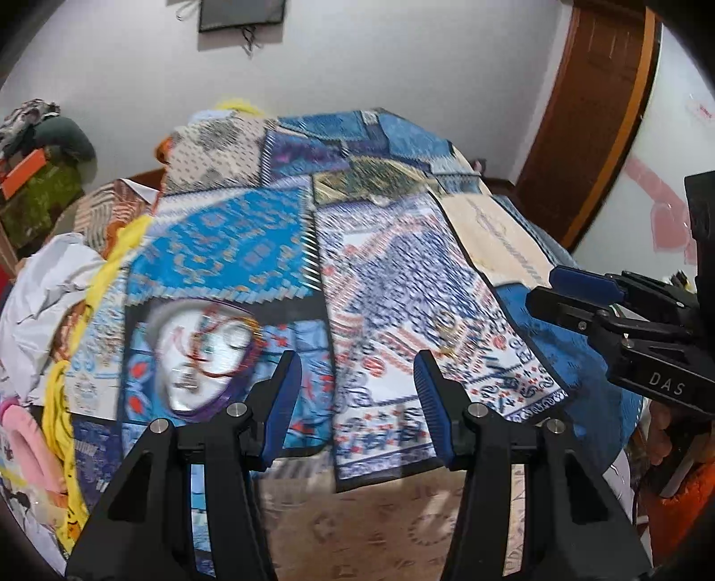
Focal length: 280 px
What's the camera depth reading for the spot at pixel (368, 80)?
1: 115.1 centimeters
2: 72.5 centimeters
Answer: 1
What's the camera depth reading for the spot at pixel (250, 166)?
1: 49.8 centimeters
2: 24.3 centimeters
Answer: 1
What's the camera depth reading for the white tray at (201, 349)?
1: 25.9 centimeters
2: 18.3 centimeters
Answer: 2
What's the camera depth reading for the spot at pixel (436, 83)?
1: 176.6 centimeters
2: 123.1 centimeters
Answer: 2
